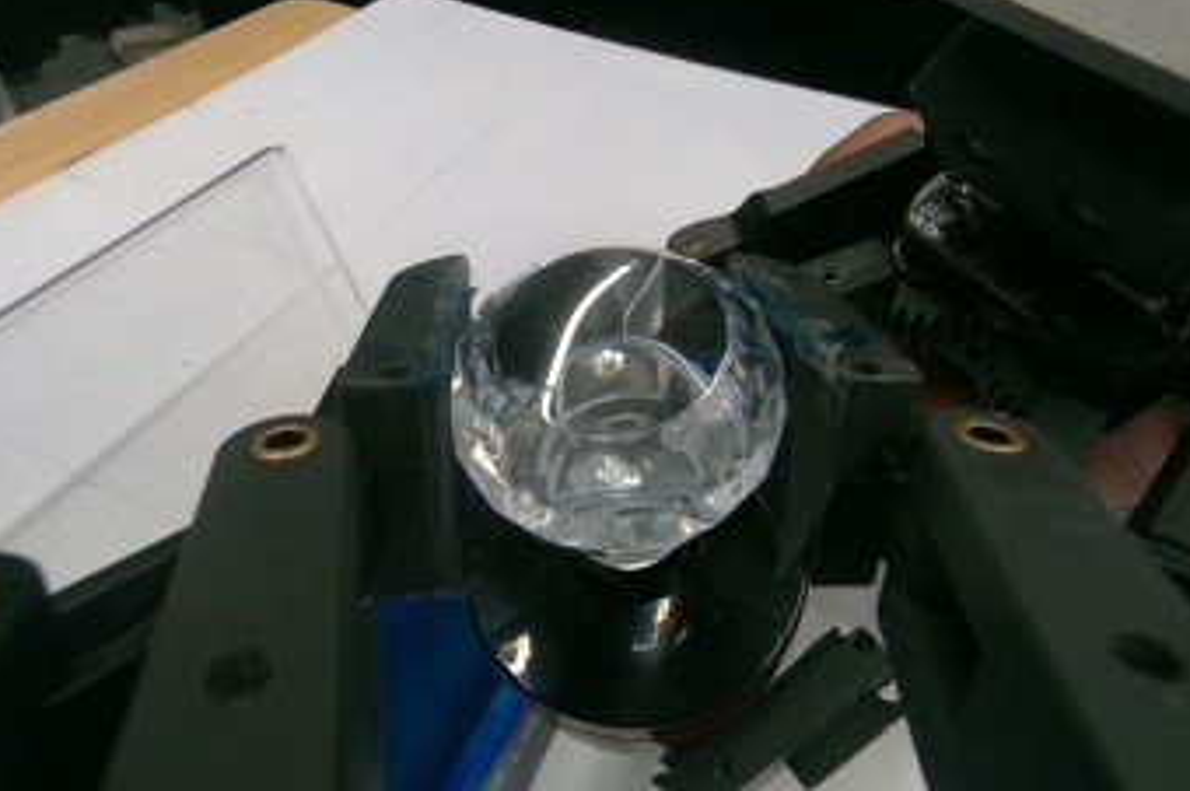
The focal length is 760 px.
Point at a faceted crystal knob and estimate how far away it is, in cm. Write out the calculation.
Location: (617, 400)
Edges: (481, 486), (757, 314)
Apparent span = √((757 − 481)² + (486 − 314)²) = 325 px
Actual span ≈ 4.2 cm
Distance from the camera = focal length × actual span / apparent span = 760 × 4.2 / 325 = 9.8 cm
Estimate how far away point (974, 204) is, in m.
0.13
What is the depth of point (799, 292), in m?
0.10
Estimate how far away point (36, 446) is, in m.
0.16
